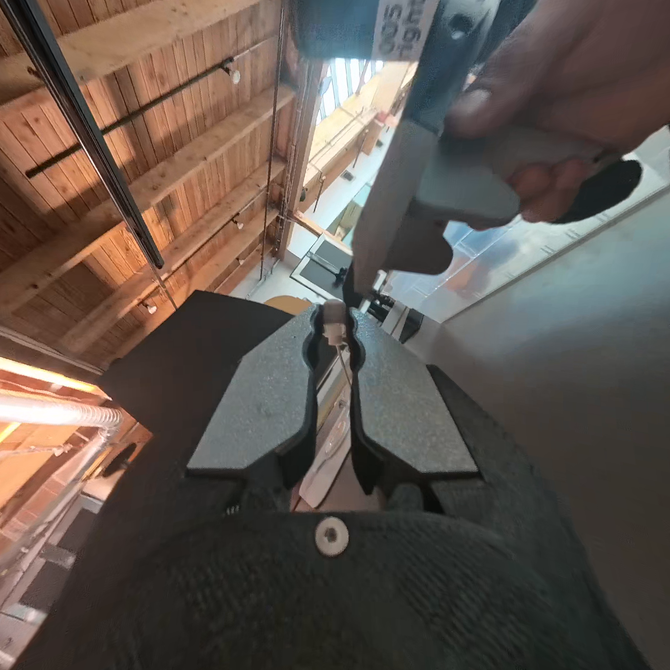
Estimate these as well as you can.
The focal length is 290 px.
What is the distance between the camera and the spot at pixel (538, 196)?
~0.15 m.
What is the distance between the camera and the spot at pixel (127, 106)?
~2.59 m.
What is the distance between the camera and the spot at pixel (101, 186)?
~2.83 m.
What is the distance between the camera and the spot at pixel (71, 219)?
~2.77 m.
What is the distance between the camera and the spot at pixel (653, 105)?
~0.13 m.
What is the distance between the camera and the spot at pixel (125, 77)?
~2.43 m.
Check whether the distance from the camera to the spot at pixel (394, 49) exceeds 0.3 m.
No.
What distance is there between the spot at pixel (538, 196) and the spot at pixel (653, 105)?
~0.05 m.
